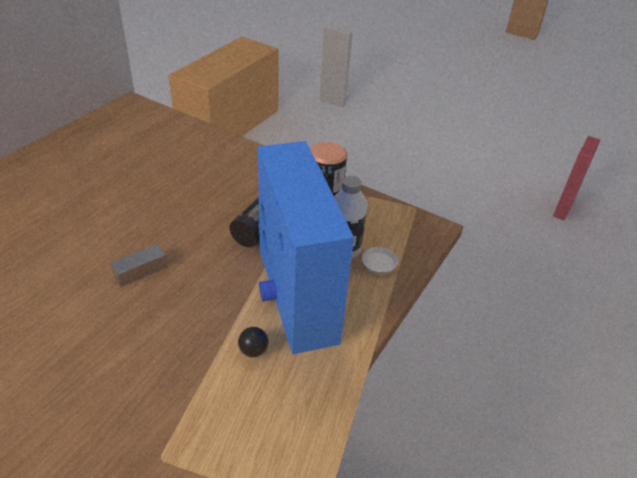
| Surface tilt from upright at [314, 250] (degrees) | 0 deg |
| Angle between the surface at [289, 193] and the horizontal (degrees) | 0 deg |
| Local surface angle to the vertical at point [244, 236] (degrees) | 0 deg |
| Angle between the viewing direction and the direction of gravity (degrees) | 48 deg |
